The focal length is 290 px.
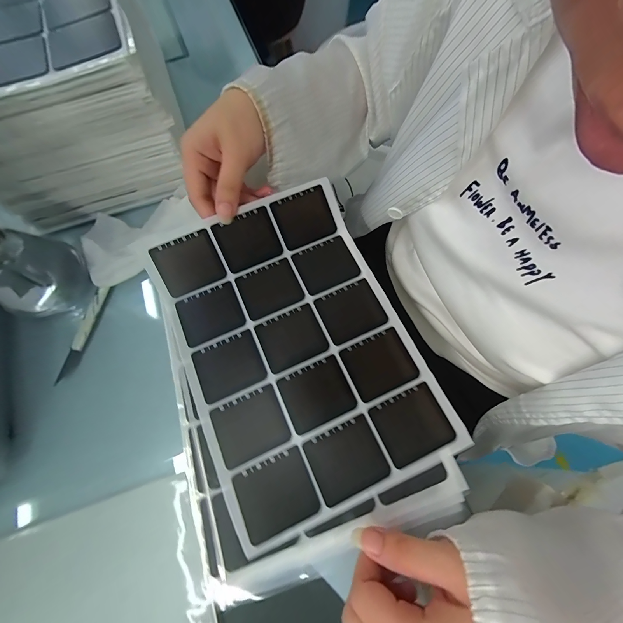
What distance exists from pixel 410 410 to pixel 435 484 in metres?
0.05

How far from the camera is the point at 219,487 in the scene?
21.9 centimetres

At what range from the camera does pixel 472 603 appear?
0.15 metres

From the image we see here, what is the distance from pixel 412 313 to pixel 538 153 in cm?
20.9

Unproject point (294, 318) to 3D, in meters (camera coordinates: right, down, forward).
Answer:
(-0.016, 0.007, 0.263)

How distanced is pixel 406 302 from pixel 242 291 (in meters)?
0.21

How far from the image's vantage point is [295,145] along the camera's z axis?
0.28 meters

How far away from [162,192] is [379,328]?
0.29 meters

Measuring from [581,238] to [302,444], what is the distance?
0.23m

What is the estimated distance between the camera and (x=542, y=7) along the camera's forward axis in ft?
0.50

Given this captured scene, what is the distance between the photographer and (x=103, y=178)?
30.0cm

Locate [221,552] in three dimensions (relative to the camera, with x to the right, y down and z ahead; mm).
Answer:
(-64, 172, 205)

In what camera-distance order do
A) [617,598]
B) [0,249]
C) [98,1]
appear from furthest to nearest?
[98,1] → [0,249] → [617,598]

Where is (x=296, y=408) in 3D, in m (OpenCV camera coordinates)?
(-0.012, 0.080, 0.237)

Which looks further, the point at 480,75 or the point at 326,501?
the point at 326,501

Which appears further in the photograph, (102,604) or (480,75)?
(102,604)

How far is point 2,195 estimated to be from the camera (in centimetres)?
28.3

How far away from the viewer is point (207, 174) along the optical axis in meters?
0.26

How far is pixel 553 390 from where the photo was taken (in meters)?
0.22

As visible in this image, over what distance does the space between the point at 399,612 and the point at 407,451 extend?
90 millimetres

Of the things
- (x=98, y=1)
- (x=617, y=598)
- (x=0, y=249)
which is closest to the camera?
(x=617, y=598)

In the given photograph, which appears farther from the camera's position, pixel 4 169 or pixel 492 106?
pixel 4 169

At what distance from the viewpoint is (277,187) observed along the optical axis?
0.30m
